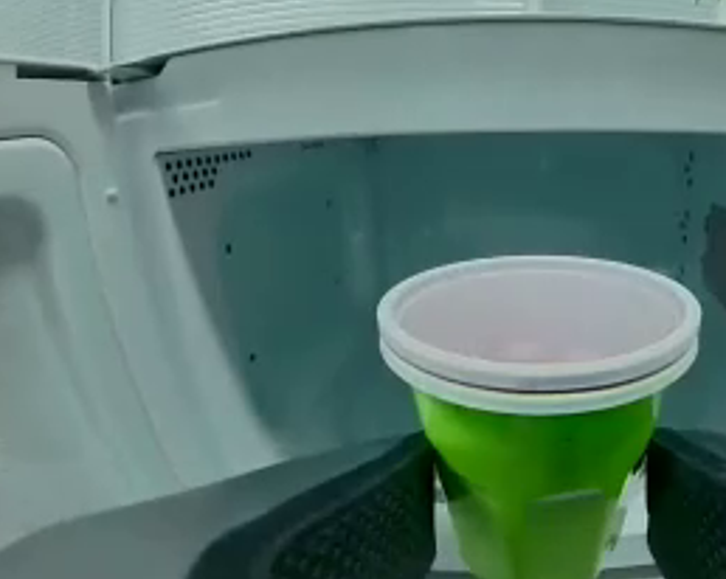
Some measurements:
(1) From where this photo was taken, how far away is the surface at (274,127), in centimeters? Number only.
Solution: 14.6
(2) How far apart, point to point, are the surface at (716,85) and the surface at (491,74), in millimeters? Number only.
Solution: 69
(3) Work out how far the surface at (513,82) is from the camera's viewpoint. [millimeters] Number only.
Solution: 109
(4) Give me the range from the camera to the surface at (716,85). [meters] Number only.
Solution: 0.084
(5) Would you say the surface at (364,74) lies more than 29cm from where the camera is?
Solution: no
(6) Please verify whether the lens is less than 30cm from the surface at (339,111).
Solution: yes
